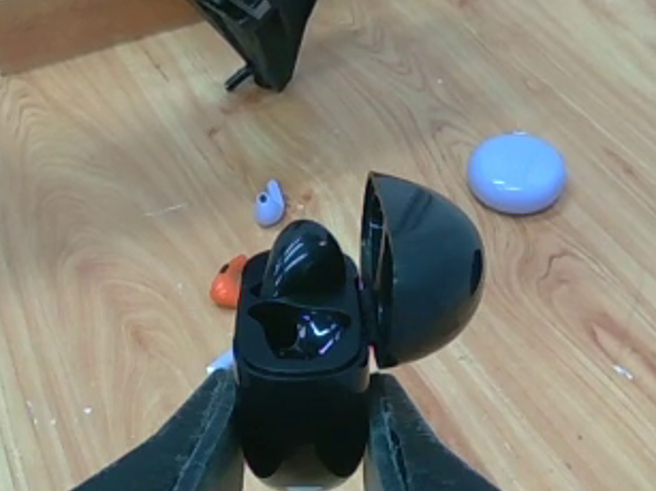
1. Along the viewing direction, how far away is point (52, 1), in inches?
I'd say 19.9 in.
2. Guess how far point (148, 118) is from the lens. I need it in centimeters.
Its depth is about 48.7 cm.
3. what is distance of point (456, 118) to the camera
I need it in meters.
It's roughly 0.482 m from the lens.
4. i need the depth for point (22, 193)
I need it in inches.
Somewhere near 17.6 in.
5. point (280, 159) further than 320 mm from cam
Yes
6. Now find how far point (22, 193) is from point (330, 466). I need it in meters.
I get 0.365 m.
